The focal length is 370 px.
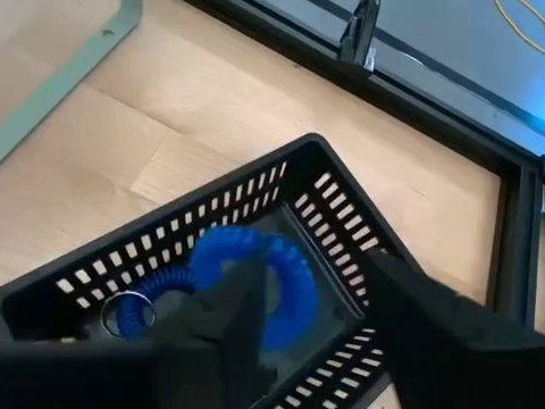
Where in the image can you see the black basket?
(262, 245)

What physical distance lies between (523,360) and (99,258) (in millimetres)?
143

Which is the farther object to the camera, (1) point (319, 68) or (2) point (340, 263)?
(1) point (319, 68)

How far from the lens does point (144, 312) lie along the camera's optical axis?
18.1 centimetres

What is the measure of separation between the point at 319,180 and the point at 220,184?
0.195 ft

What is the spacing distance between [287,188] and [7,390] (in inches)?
7.15

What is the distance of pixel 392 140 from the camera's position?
0.893ft

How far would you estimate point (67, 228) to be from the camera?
0.193 metres

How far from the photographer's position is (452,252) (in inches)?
9.82

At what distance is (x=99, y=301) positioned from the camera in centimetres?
17.6

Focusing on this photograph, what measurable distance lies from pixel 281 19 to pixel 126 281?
0.680 ft

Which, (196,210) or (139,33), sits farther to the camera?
(139,33)

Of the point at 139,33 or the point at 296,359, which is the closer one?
the point at 296,359

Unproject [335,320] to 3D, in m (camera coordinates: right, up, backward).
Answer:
(0.036, -0.066, -0.207)

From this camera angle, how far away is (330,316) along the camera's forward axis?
0.208 metres

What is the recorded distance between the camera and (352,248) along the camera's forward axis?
7.82 inches

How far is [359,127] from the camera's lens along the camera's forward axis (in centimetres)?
26.9

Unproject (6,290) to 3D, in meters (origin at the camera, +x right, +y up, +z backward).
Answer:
(-0.092, -0.030, -0.130)
